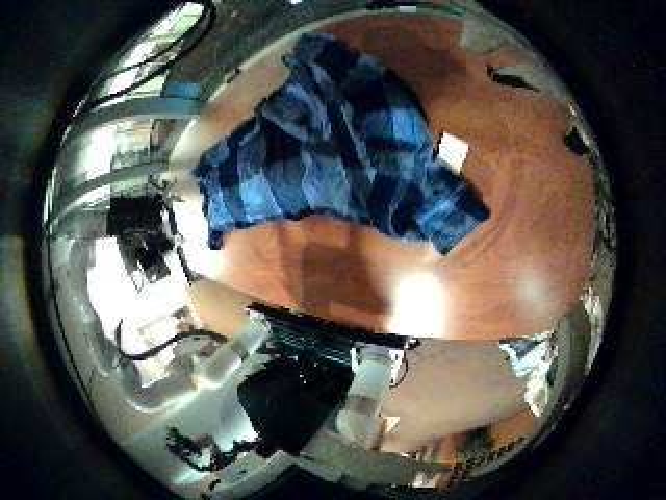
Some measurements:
The depth of the spot at pixel (207, 271) exceeds that of the spot at pixel (350, 359) by 16.2 centimeters.
The depth of the spot at pixel (300, 251) exceeds that of the spot at pixel (396, 221) by 12.6 centimeters.
The depth of the spot at pixel (323, 330) exceeds that of the spot at pixel (373, 386) by 15.2 centimeters.
The spot at pixel (250, 261) has a depth from the camera of 38.1 centimeters.
Going straight from the spot at pixel (323, 330) to the spot at pixel (207, 271) covers 54.9 centimeters.
The estimated distance from the spot at pixel (350, 359) to the spot at pixel (396, 221) is 44.6 centimeters.
